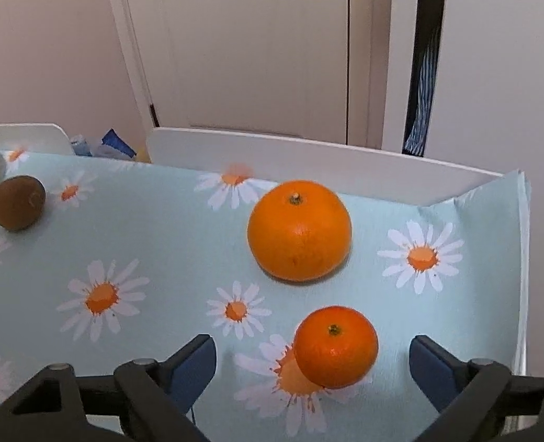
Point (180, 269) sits 23.8 cm from the camera.
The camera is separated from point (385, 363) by 17.9 cm.
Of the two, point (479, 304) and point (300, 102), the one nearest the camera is point (479, 304).
